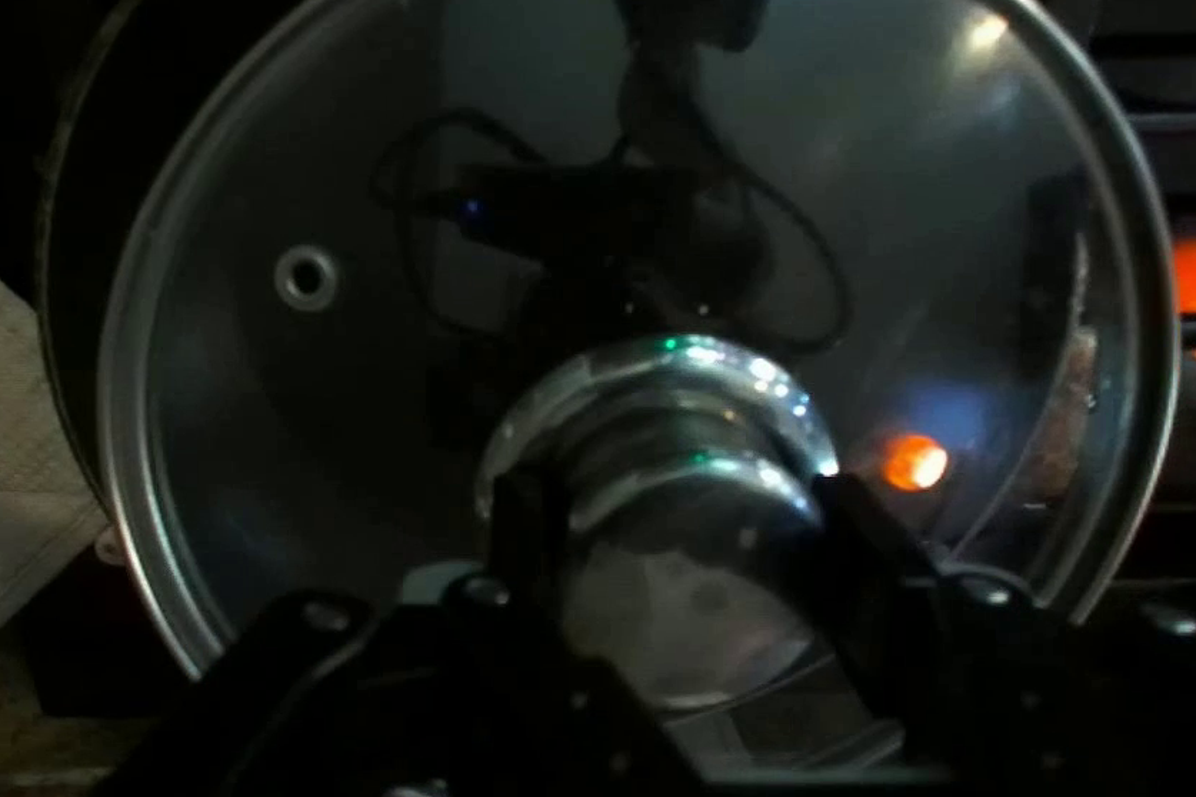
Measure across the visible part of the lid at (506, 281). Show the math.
Real size ≈ 17.8 cm
Edges: (110, 310), (1162, 234)
Apparent size = √((1162 - 110)² + (310 - 234)²) = 1055 px
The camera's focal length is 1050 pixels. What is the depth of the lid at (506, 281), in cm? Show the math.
Depth = focal length × real size / apparent size = 1050 × 17.8 / 1055 = 17.7 cm
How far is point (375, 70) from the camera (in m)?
0.165
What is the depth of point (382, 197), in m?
0.175
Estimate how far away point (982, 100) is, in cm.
17.1
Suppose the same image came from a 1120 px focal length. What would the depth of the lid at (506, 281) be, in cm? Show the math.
Depth = focal length × real size / apparent size = 1120 × 17.8 / 1055 = 18.9 cm
